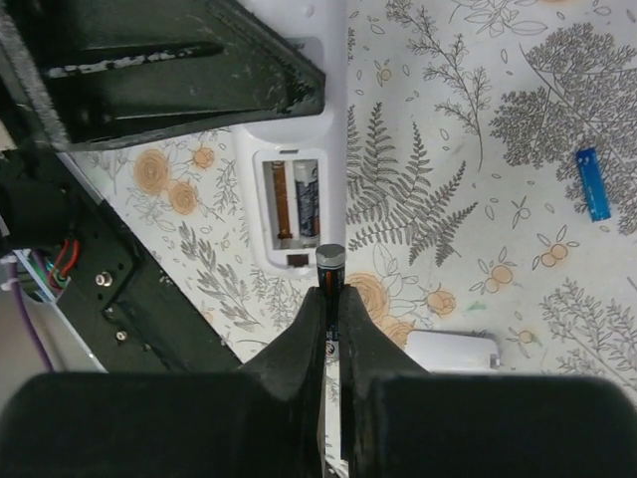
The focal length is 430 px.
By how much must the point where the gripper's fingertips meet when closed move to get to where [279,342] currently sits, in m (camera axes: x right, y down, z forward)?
(-0.014, 0.002, -0.055)

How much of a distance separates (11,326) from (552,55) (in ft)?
1.811

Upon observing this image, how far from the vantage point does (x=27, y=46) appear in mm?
115

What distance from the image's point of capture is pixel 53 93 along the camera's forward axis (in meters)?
0.123

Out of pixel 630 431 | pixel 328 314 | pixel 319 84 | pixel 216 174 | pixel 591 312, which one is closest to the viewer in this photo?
pixel 630 431

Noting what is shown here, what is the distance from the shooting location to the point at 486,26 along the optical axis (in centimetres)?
27.0

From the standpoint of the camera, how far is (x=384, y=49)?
29.6 cm

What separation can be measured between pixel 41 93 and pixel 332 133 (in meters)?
0.091

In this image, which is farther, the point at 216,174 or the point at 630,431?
the point at 216,174

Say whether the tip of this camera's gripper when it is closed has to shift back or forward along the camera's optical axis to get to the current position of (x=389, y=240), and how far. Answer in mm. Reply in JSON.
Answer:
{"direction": "forward", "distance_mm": 154}

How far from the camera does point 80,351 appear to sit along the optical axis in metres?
0.428

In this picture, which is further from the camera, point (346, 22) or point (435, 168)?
point (435, 168)

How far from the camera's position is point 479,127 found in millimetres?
275

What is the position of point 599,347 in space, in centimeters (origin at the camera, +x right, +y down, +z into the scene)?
(17.3, 6.7, 25.6)

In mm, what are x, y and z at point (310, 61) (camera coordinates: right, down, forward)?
(-3, -57, 138)

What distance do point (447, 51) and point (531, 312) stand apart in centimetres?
17.9

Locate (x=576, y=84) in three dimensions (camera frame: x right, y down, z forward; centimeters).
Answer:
(15.6, -9.3, 25.2)

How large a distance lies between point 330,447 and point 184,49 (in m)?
0.115

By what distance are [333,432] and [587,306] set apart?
0.756ft

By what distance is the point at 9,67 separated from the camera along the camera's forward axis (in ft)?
0.386

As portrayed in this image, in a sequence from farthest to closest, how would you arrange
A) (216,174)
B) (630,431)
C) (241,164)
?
(216,174), (241,164), (630,431)

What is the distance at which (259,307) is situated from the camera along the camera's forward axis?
34.8 centimetres

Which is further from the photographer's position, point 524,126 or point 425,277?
point 425,277

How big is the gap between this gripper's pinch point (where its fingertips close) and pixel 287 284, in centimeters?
19.1

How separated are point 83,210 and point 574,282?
1.335ft

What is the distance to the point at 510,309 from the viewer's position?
275 millimetres

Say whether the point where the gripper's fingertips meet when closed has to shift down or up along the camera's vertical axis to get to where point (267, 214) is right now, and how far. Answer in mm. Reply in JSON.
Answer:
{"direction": "up", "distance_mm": 30}
